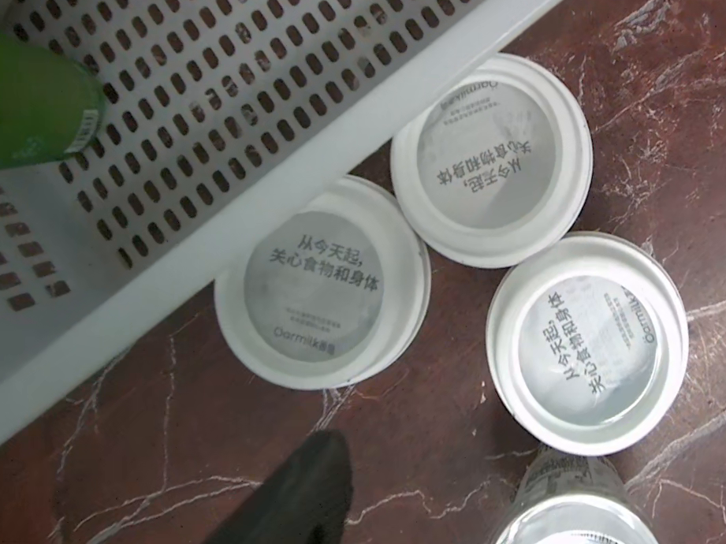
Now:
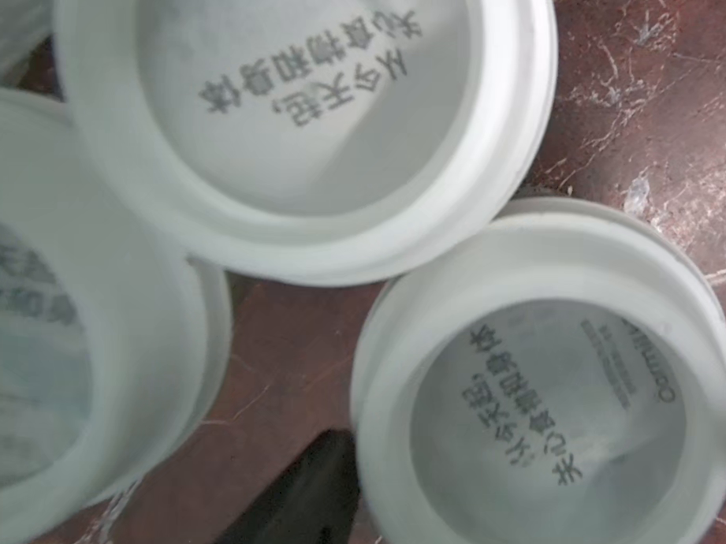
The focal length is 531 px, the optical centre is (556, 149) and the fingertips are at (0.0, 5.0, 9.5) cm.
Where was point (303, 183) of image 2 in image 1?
[476, 217]
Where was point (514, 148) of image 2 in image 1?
[572, 201]
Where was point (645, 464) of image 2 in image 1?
[639, 381]
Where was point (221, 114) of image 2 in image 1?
[444, 185]
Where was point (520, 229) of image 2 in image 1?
[573, 242]
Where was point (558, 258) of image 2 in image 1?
[592, 256]
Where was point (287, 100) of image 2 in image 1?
[470, 180]
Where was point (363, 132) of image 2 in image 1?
[501, 195]
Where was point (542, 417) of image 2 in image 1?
[583, 351]
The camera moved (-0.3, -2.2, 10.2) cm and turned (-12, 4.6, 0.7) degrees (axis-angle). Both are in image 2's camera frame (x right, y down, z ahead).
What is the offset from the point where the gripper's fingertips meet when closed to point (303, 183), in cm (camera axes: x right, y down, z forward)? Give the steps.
Same point in image 1: (476, 217)
Lens distortion: small
With the camera's turn undone = (476, 217) rotated by (12, -4.6, -0.7) degrees = (432, 107)
Disparity in x = 432 - 303 = 129 px
Pixels from centre = 432 - 556 = -124 px
Depth = (focal length * move right - pixels from centre * move ahead) / disparity = (531 * (-0.3) - (-124) * 10.2) / 129 = (-159.3 - (-1264.8)) / 129 = 1105.5 / 129 = 8.6 cm
Right of the camera = (x - centre x) * depth / focal length = (303 - 556) * 8.6 / 531 = -4.1 cm
Down from the camera = (y - centre y) * depth / focal length = (183 - 149) * 8.6 / 531 = 0.6 cm
From the fingertips = (right, down, depth) - fingertips = (-4.1, 0.6, 8.6) - (0.0, 5.0, 9.5) = (-4.1, -4.4, -0.9) cm
If I closed now, would that point be between the fingertips? no
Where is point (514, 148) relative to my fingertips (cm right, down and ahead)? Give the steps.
Same point in image 1: (572, 201)
Lens distortion: small, but non-square pixels can throw off triangulation
Estimated depth: about 8.3 cm
Right of the camera = (x - centre x) * depth / focal length = (514 - 556) * 8.3 / 531 = -0.7 cm
Down from the camera = (y - centre y) * depth / focal length = (148 - 149) * 8.3 / 531 = 0.0 cm
From the fingertips = (right, down, depth) - fingertips = (-0.7, 0.0, 8.3) - (0.0, 5.0, 9.5) = (-0.7, -5.0, -1.2) cm
If I closed now, would that point be between the fingertips? no
